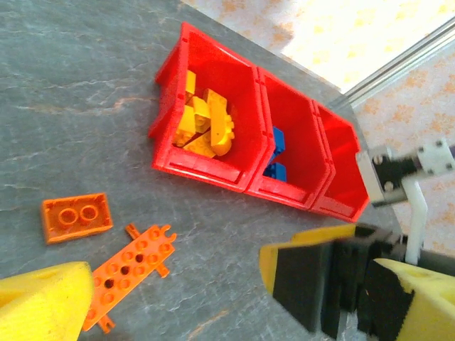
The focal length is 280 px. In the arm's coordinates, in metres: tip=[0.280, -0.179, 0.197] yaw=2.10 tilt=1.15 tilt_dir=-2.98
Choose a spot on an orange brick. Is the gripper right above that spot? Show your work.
Orange brick: pixel (82, 216)
Where the gripper would land: (83, 317)
Offset right in the picture ≈ -0.024 m
Offset up in the picture ≈ 0.072 m
Picture right, in the arm's axes = (cos(yaw), sin(yaw)) = (cos(2.10), sin(2.10)) = (-0.505, 0.863)
Picture up, in the arm's axes = (-sin(yaw), cos(yaw)) = (-0.863, -0.505)
Move = offset right × picture right + offset up × picture up = -0.024 × (-0.505, 0.863) + 0.072 × (-0.863, -0.505) = (-0.050, -0.057) m
Goal = tip + move = (0.280, -0.179) + (-0.050, -0.057) = (0.230, -0.236) m
Length of the move = √((-0.050)² + (-0.057)²) = 0.076 m
Lined up (within 0.02 m)? 0.076 ≥ 0.02, so no
